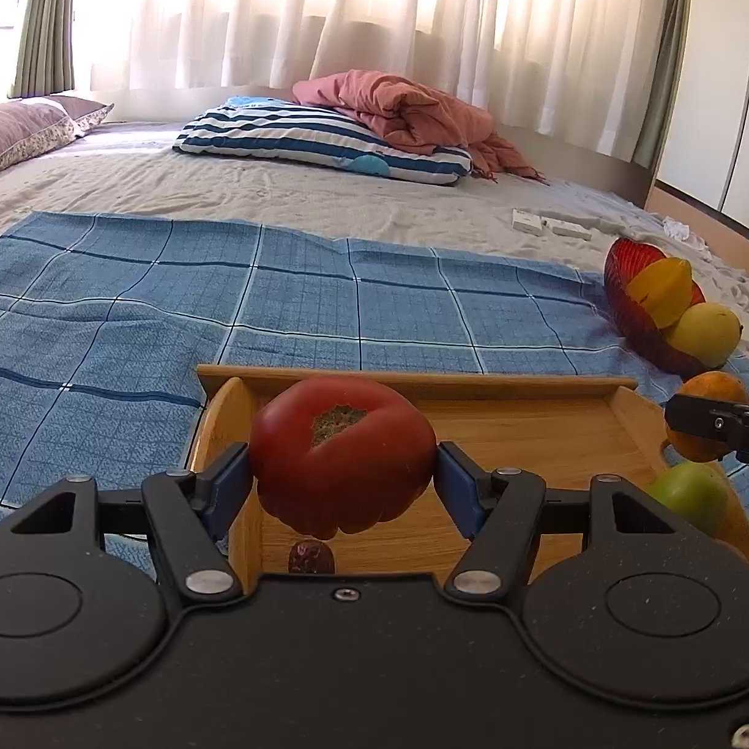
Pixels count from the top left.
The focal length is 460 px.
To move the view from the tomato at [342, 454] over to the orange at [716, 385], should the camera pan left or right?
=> right
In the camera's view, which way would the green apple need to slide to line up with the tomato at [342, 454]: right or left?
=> left
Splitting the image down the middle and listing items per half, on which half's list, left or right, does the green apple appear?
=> right
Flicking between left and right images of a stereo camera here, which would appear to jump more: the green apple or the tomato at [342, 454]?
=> the tomato
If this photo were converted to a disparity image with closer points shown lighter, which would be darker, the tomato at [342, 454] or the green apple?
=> the green apple
